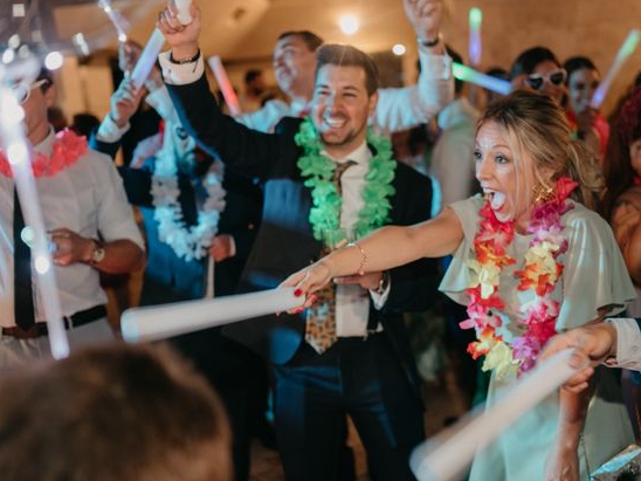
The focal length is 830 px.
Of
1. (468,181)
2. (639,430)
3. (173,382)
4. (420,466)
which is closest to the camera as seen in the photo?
(173,382)

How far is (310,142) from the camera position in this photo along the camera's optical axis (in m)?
2.87

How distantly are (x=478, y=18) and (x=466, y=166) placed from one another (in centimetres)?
349

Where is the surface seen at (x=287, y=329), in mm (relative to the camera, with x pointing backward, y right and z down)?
(-2711, -108, 288)

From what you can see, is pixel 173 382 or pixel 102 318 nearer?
pixel 173 382

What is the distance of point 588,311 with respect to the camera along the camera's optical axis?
2082mm

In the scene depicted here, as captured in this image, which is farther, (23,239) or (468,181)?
(468,181)

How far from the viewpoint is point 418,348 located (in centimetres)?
520

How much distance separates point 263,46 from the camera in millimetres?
11169

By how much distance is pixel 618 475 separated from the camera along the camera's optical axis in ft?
6.35

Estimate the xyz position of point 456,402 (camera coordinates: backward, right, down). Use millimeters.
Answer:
(-4823, 790, 936)

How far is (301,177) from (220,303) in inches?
40.1

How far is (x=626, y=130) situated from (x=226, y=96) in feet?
6.97

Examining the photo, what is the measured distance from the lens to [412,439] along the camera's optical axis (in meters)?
2.71

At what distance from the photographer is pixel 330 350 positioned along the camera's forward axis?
107 inches

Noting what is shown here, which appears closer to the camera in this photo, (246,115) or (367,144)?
(367,144)

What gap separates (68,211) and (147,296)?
0.85 meters

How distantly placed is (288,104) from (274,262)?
77.0 inches

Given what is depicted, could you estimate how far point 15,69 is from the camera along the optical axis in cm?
276

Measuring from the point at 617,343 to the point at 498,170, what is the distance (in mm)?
581

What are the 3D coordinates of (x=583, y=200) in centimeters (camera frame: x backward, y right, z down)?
(-229, 73, -11)

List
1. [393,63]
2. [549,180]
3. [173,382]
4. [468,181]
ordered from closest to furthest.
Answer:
[173,382] → [549,180] → [468,181] → [393,63]

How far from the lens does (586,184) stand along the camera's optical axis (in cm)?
228
